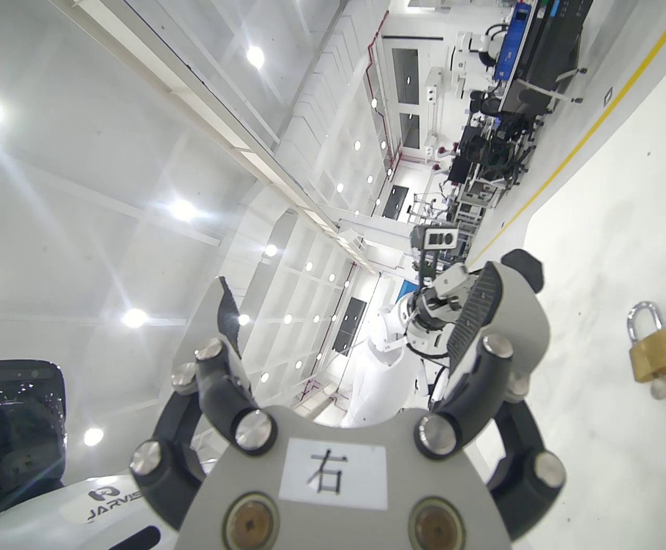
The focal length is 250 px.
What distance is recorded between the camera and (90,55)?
2.059 m

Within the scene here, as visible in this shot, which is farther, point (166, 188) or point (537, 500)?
point (166, 188)

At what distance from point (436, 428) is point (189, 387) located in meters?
0.081

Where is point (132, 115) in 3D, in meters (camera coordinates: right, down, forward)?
(-2.260, -1.616, 2.586)

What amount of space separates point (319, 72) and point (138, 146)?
336.4cm

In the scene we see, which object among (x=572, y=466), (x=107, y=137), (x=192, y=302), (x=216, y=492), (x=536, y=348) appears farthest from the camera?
(x=192, y=302)

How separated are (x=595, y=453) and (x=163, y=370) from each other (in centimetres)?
511.8

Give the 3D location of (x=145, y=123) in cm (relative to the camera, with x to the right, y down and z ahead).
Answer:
(-219.9, -160.1, 272.6)

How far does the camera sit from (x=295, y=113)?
14.674 feet

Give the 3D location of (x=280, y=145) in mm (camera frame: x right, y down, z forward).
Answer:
(-966, -2050, 4351)

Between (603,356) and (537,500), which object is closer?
(537,500)

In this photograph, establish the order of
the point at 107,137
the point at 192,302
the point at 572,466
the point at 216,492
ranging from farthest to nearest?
the point at 192,302 → the point at 107,137 → the point at 572,466 → the point at 216,492

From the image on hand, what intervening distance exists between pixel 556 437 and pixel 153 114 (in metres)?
3.968

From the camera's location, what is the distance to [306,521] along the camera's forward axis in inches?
1.96

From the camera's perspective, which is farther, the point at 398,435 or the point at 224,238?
the point at 224,238

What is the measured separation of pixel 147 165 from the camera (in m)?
2.876

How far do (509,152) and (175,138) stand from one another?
5136 mm

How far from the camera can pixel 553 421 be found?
314 millimetres

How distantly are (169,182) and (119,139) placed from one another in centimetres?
70.5

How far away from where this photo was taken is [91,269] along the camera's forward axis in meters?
2.655

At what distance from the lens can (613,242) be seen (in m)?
0.309

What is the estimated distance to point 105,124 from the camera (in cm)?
238.0

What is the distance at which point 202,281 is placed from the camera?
4.042m
